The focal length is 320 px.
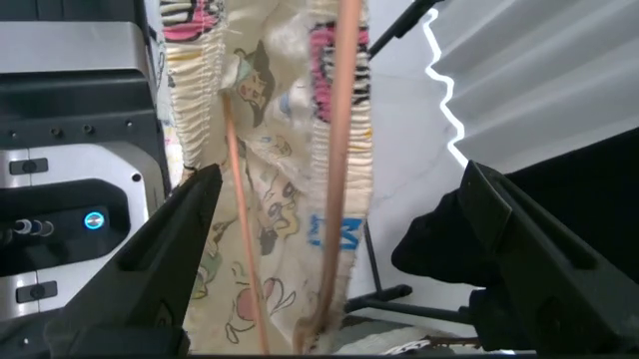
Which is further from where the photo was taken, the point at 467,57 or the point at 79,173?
the point at 467,57

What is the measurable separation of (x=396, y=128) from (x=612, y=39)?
2.203 feet

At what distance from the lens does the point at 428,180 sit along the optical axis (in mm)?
1311

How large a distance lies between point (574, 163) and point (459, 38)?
0.81 m

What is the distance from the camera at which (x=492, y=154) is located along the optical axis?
1103 mm

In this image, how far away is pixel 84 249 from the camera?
0.899 ft

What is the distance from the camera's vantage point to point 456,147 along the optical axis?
1278mm

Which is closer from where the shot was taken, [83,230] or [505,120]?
[83,230]

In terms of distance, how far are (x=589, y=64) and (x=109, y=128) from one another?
109.3 cm

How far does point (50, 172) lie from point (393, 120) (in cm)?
118.2

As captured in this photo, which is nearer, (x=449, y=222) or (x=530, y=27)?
(x=449, y=222)

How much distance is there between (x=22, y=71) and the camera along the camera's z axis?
0.895 feet

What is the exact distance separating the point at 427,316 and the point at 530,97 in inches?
28.89

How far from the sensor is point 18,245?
0.859ft

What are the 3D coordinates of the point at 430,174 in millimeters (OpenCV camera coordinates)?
(468, -22, 1314)

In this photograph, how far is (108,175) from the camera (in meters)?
0.29

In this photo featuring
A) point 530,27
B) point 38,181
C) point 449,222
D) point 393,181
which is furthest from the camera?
point 393,181

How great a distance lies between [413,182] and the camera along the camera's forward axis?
1291 mm

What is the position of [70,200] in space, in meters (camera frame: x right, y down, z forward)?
(-0.219, 0.019, 0.281)

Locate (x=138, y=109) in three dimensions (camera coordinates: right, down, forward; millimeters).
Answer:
(-176, -70, 315)

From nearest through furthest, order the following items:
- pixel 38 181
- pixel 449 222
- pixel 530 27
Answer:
pixel 38 181
pixel 449 222
pixel 530 27

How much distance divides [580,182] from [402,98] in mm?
872

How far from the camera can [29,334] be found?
253mm
